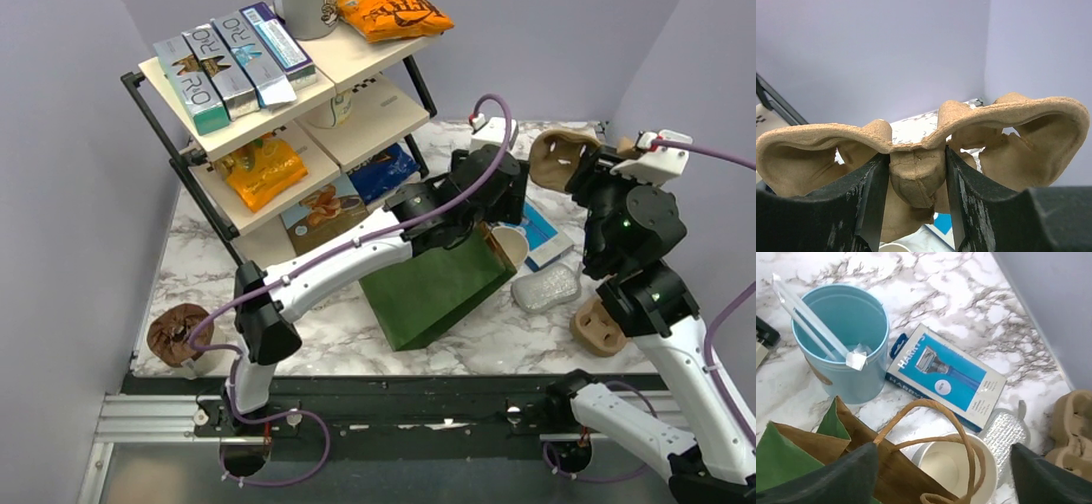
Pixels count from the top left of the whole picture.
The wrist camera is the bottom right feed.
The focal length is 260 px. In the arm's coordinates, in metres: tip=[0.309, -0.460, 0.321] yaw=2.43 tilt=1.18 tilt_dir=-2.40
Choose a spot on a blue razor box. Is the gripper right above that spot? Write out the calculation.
Blue razor box: at (947, 378)
Spot straight below the gripper: (918, 464)
Gap right in the image ≈ 0.072 m
Gap up in the image ≈ 0.169 m
Image right, in the arm's axes = (cos(yaw), sin(yaw)) = (cos(2.43), sin(2.43)) = (-0.757, 0.653)
Image up, in the arm's axes = (-sin(yaw), cos(yaw)) = (-0.653, -0.757)
Move = gap right × image right + gap up × image up = 0.072 × (-0.757, 0.653) + 0.169 × (-0.653, -0.757) = (-0.165, -0.081) m
Target = tip + move = (0.309, -0.460) + (-0.165, -0.081) = (0.144, -0.541) m
Distance to move = √((-0.165)² + (-0.081)²) = 0.184 m
Lined up (within 0.02 m)? 0.184 ≥ 0.02, so no
